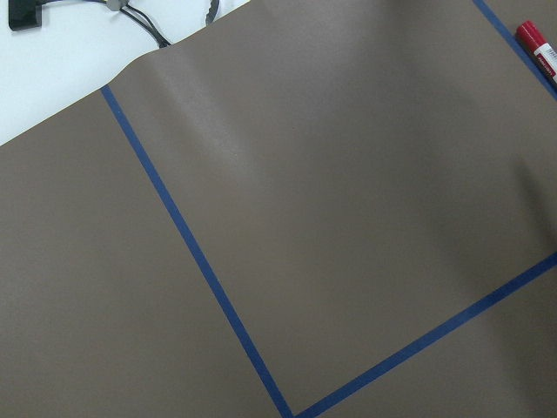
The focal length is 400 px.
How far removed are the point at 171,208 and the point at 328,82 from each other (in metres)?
0.213

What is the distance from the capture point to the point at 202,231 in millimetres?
412

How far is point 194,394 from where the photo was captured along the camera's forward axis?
0.382 metres

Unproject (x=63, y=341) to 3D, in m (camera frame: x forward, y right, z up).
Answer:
(0.400, -0.213, -0.130)

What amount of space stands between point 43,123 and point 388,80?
0.380m

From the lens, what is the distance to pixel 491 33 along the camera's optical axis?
430mm

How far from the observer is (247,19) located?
0.453m

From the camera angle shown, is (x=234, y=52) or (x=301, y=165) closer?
(x=301, y=165)

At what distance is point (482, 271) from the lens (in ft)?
1.262

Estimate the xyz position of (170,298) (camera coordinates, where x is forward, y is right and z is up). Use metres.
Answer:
(0.401, -0.108, -0.087)

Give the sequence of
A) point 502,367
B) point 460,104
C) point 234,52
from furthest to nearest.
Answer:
1. point 234,52
2. point 460,104
3. point 502,367

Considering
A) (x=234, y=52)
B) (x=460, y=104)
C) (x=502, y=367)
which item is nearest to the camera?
(x=502, y=367)

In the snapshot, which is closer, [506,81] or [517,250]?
[517,250]

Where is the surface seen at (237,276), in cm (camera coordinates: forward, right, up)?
(40.1, -4.1, -6.5)

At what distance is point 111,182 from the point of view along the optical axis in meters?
0.428

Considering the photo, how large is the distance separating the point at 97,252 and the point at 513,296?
1.348 feet

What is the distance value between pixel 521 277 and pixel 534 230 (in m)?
0.048

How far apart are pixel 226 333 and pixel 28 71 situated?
18.90 inches

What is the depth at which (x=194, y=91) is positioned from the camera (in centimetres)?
44.1

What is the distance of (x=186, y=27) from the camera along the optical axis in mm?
573

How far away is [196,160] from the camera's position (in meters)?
0.426

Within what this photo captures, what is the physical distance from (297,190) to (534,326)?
0.256 metres

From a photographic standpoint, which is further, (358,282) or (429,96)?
(429,96)
